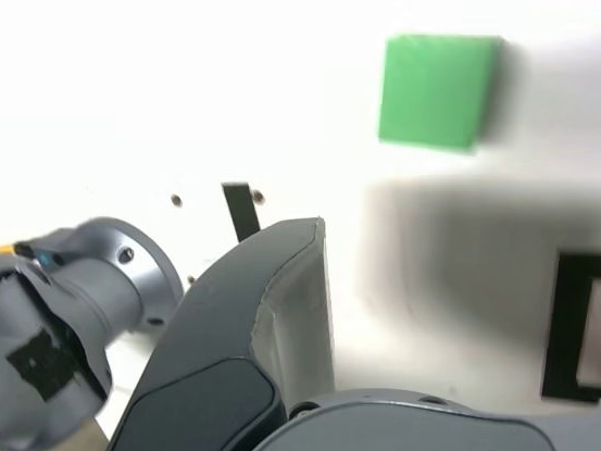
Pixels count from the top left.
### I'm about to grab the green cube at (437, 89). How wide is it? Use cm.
4.0 centimeters

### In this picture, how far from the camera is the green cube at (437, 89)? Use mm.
161 millimeters

